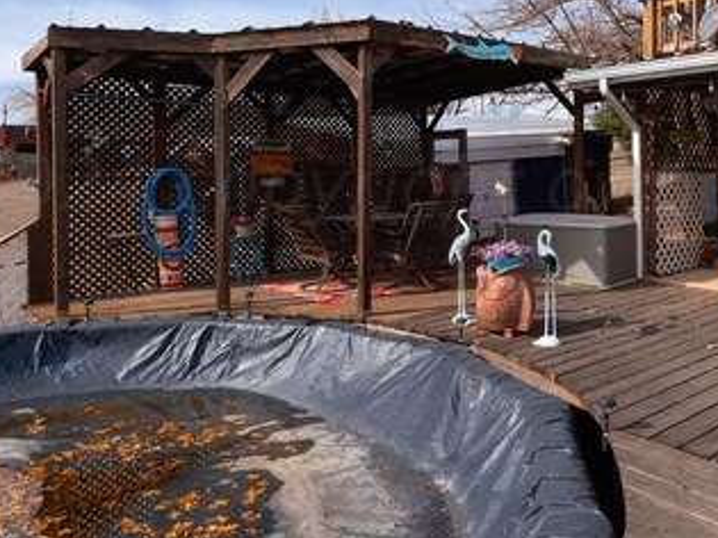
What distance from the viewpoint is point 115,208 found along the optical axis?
786 centimetres

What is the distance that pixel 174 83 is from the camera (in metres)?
8.33

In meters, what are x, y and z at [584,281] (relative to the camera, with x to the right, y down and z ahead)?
(2.19, 0.12, 6.37)

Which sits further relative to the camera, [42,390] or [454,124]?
[454,124]

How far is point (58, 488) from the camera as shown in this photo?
13.7ft

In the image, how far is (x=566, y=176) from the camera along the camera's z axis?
39.7 feet

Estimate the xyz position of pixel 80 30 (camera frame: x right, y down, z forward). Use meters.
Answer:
(-2.27, -2.02, 6.02)

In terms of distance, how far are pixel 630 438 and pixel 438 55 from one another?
4.85 meters

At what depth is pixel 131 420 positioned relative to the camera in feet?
16.7

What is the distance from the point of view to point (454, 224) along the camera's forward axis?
24.8ft

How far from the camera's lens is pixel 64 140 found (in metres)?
6.19

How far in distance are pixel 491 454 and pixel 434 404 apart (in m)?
0.80

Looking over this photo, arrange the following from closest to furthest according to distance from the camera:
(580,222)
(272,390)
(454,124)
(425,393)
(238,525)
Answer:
(238,525) < (425,393) < (272,390) < (580,222) < (454,124)

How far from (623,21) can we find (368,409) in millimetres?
11096

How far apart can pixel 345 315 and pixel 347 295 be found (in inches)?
43.6

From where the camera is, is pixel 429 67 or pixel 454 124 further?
pixel 454 124

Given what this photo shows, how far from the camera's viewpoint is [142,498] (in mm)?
3975

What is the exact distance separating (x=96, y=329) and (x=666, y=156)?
6.13m

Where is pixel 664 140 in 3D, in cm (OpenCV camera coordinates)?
(367, -154, 756)

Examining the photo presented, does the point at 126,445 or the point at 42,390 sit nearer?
the point at 126,445

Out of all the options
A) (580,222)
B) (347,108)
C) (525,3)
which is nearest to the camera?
(580,222)

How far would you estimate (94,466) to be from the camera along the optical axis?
4.44m

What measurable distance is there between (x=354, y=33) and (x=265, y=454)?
10.6 ft
